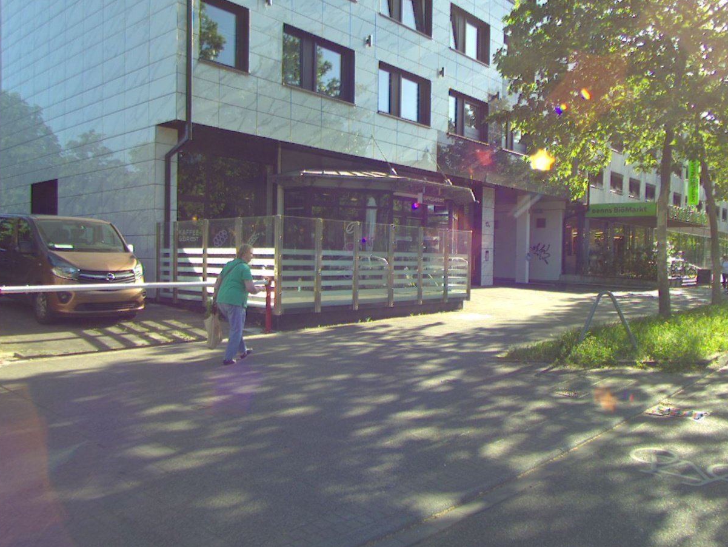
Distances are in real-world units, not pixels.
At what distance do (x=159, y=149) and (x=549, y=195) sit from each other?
81.2 feet

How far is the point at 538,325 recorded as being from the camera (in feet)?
42.2

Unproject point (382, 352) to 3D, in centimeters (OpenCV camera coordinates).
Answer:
(25, 113, 908)

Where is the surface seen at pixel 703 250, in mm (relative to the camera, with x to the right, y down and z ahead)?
(27963, -1854, 53064)

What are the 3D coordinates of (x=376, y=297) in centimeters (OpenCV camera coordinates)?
(25, 50, 1350)

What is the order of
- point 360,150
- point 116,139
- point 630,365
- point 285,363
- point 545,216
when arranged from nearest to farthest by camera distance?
point 285,363
point 630,365
point 116,139
point 360,150
point 545,216

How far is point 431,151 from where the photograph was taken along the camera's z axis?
21.3 metres

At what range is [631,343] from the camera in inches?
381

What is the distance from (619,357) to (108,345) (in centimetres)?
765

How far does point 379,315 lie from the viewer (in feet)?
44.9

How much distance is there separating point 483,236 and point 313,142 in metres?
11.8

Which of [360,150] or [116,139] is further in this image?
[360,150]

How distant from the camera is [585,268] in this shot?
1297 inches

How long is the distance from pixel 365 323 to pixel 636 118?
25.2 feet

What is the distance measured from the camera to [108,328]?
1024cm

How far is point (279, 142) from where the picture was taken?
57.1 feet

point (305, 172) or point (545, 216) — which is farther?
point (545, 216)

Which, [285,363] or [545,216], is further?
[545,216]

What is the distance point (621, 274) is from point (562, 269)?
295cm

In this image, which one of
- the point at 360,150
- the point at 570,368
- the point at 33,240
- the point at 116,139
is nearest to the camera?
the point at 570,368

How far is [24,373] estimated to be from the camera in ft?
21.8

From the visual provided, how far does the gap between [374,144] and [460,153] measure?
499 centimetres

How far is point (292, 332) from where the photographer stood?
1074cm
